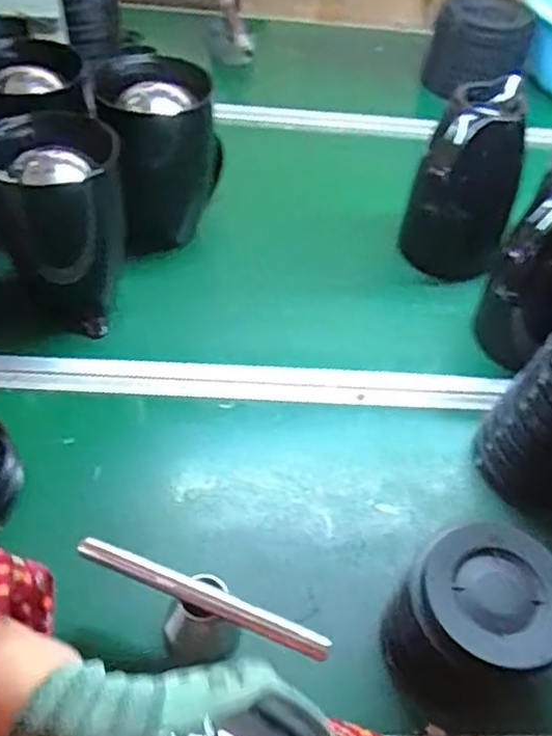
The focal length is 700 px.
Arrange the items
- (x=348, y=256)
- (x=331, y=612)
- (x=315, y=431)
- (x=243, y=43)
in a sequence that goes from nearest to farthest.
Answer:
(x=331, y=612)
(x=315, y=431)
(x=348, y=256)
(x=243, y=43)

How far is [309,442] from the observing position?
689 mm

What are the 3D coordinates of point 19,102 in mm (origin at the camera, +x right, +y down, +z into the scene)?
(-254, -262, 726)

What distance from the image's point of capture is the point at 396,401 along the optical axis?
736 mm

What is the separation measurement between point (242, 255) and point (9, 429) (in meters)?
0.383

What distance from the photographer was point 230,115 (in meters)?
1.078

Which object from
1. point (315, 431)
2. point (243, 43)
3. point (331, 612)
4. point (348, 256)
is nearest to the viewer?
point (331, 612)

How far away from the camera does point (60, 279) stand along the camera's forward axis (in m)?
0.772

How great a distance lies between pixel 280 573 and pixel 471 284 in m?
0.454

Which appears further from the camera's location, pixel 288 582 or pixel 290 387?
pixel 290 387

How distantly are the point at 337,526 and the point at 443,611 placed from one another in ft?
0.578

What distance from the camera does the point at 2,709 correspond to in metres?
0.291

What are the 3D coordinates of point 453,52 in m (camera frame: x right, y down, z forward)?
(0.299, -0.523, 1.198)

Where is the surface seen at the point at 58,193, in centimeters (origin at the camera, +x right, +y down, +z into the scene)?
(-20.0, -15.9, 66.8)

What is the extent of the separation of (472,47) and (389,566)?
948mm

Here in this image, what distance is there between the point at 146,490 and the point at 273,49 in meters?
0.868

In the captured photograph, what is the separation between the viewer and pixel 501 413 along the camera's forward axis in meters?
0.692

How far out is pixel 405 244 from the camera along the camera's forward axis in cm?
91.3

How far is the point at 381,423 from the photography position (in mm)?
714

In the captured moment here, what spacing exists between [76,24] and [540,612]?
3.222ft

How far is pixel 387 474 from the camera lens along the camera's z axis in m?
0.667

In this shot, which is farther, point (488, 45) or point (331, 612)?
point (488, 45)
